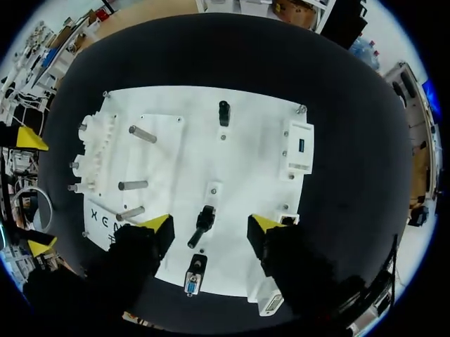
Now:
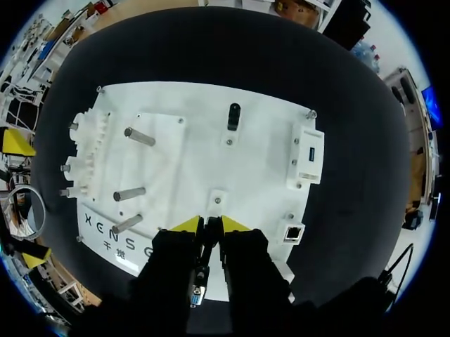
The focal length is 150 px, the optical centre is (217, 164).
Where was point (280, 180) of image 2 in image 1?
[273, 172]
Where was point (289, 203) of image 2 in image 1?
[282, 194]
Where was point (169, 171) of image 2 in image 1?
[170, 165]
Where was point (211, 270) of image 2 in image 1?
[208, 260]
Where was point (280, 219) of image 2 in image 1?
[275, 209]
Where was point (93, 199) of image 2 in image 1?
[99, 194]
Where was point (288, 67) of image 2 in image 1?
[279, 67]
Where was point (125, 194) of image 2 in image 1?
[129, 185]
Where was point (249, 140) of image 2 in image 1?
[242, 135]
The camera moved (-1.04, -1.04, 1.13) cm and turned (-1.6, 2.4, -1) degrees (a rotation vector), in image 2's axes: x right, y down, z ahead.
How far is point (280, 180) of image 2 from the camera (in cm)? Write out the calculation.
Match in image 1: (273, 172)
Lens distortion: too large to triangulate
Depth by eye ~ 12.9 cm
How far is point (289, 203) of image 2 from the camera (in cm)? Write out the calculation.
Match in image 1: (282, 194)
Lens distortion: too large to triangulate
Depth by eye ~ 12.7 cm
